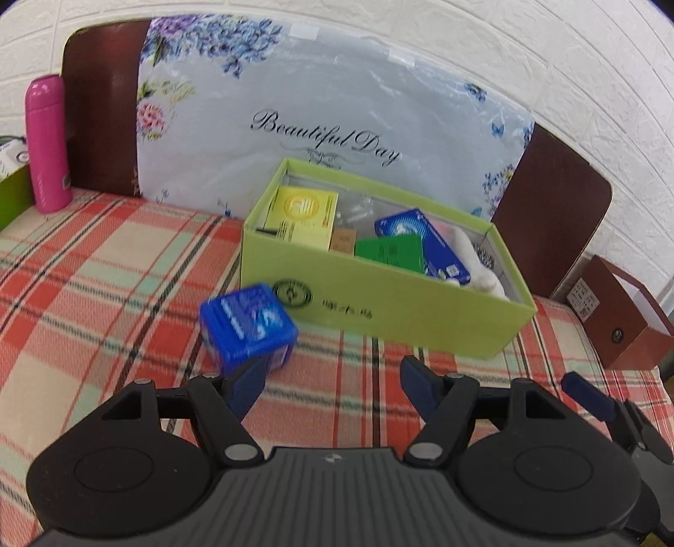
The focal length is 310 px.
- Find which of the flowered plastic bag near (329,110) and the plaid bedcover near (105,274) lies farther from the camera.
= flowered plastic bag
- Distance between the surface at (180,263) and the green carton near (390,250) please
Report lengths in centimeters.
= 21.1
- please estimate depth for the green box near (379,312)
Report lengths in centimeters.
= 27.0
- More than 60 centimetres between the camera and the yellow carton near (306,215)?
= no
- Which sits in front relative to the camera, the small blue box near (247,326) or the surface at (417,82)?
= small blue box near (247,326)
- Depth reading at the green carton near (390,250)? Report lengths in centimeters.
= 28.3
